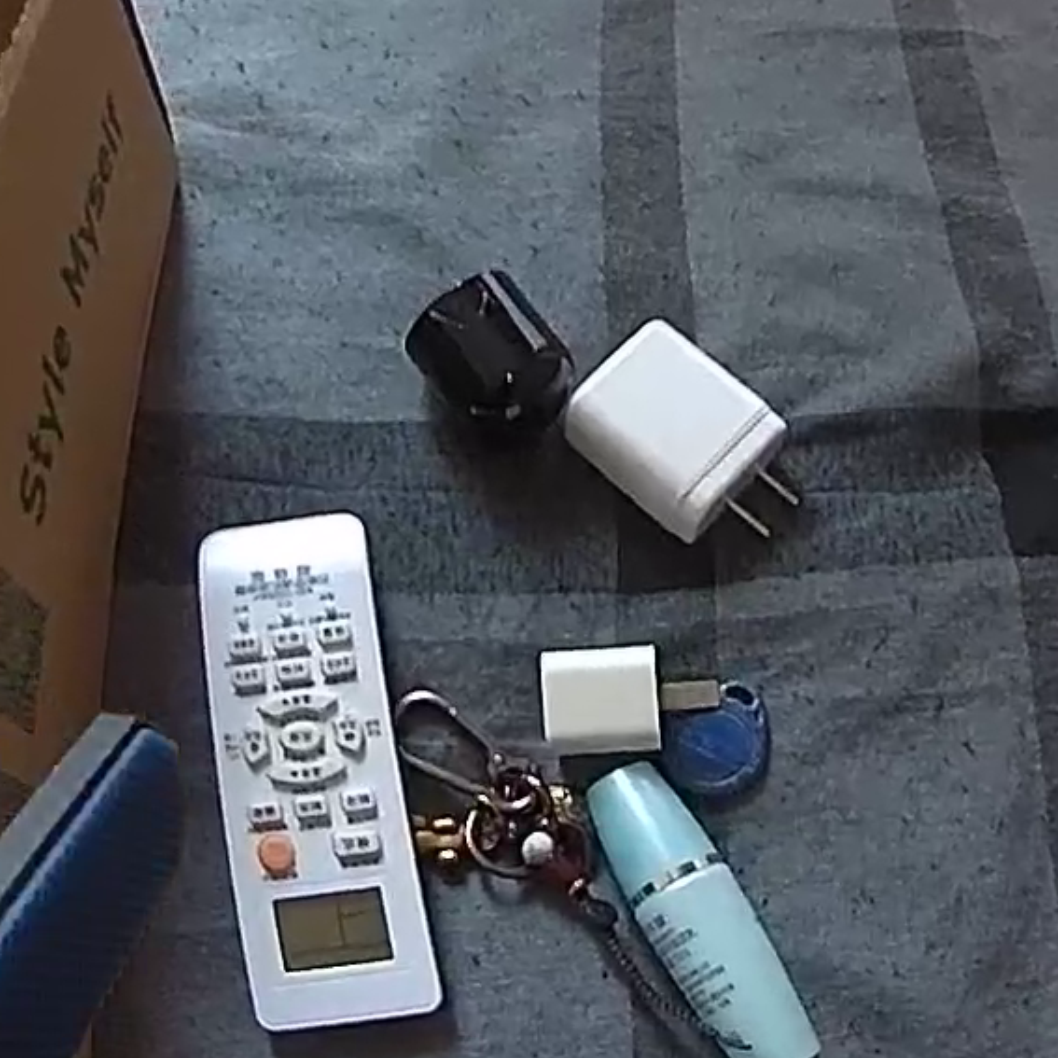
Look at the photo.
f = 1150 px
Query: A bar sliding in from the right side of the image would reach which one last, the black plug at 484,344 or the white remote at 314,760?
Result: The white remote.
Query: Suppose the photo is turned upside down. Does the blue key fob at 723,743 end up nearer the bottom than the white charger at 680,428?
Result: No.
Query: To push the blue key fob at 723,743 away from the white remote at 314,760, which side of the blue key fob at 723,743 does my hand go on, left or right, from the camera's view?
Result: Left.
Query: Printing this photo line by line beginning at the top, would the white charger at 680,428 start printing later than the white remote at 314,760?
Result: No.
Query: Consider two statements: the pale blue tube at 706,913 is to the right of the black plug at 484,344, and the pale blue tube at 706,913 is to the left of the black plug at 484,344. Which statement holds, the second claim or the first claim?
Result: The first claim.
Query: Does a leftward nudge carry the open cardboard box at 15,403 away from the centre or toward the centre of the image?
Result: Away from the centre.
